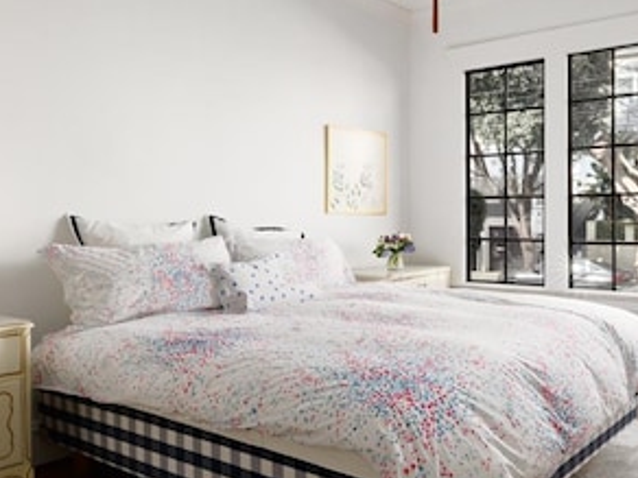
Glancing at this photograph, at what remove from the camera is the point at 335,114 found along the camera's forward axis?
508 centimetres

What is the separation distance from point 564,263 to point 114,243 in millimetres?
3149

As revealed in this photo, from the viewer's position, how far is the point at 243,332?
2708 mm

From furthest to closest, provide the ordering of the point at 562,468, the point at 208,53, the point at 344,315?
the point at 208,53 > the point at 344,315 > the point at 562,468

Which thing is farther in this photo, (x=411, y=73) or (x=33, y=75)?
(x=411, y=73)

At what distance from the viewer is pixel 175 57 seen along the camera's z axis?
160 inches

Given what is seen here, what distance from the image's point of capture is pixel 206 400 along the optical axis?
7.58ft

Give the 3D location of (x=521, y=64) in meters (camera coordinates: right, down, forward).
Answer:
(1.58, -1.36, 5.18)

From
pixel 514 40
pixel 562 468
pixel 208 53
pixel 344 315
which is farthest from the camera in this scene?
pixel 514 40

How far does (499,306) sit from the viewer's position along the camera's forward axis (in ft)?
10.3

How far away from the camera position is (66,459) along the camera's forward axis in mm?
3457

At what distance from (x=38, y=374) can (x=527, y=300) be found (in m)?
2.27

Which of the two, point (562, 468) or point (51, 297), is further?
point (51, 297)

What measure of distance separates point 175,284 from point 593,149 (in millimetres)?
3170

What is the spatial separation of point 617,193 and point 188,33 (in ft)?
10.00

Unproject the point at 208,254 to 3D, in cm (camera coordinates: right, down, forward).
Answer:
(-55, 8, 360)

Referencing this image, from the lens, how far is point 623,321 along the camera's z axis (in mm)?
3010

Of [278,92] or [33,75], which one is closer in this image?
[33,75]

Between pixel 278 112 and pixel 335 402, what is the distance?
2993 millimetres

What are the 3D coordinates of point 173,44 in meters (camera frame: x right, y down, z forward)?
(-0.81, -1.11, 4.05)

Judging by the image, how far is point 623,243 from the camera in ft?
15.3

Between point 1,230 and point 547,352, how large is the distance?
2.50 meters

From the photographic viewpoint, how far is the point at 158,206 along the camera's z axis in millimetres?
3956
